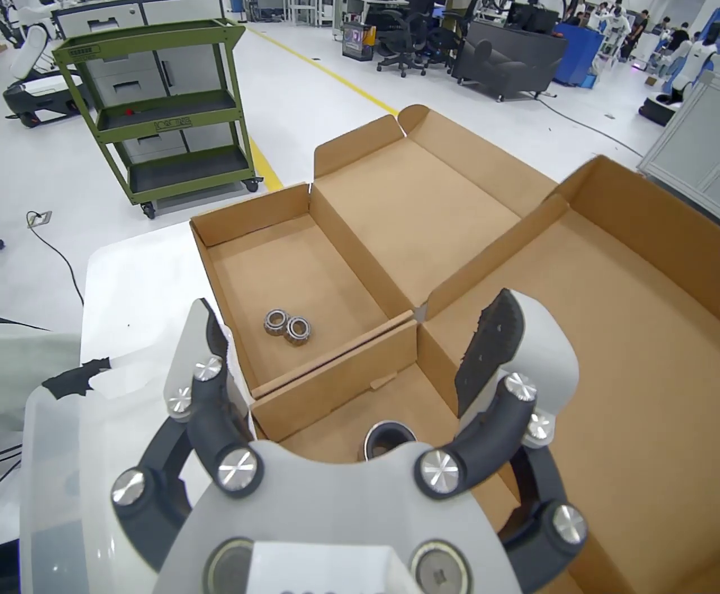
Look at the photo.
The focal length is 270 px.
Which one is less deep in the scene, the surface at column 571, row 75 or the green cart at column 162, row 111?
the green cart at column 162, row 111
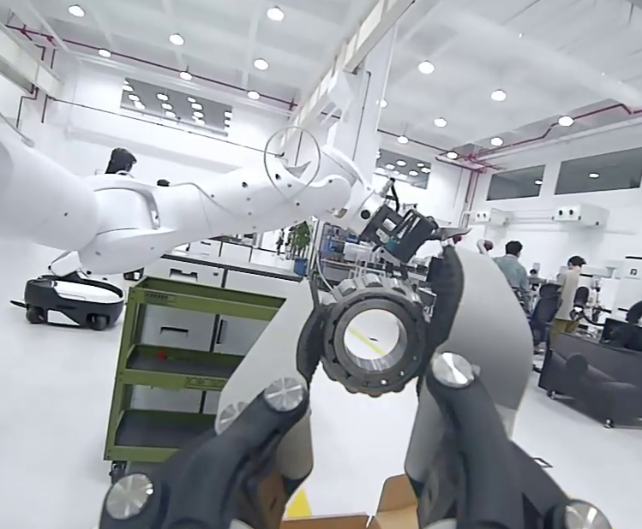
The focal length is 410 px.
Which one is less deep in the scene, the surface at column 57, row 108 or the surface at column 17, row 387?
the surface at column 17, row 387
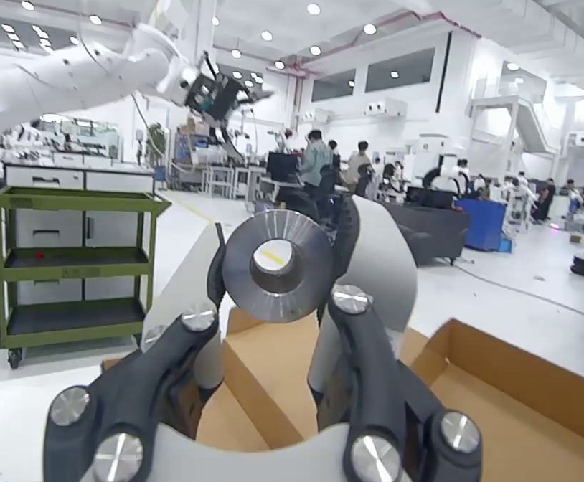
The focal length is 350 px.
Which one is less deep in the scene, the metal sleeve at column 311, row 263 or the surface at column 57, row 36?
the metal sleeve at column 311, row 263
